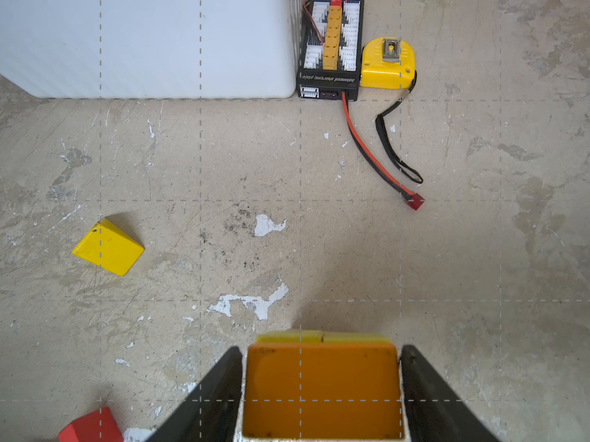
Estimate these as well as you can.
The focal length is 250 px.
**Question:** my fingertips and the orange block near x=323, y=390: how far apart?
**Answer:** 0.4 inches

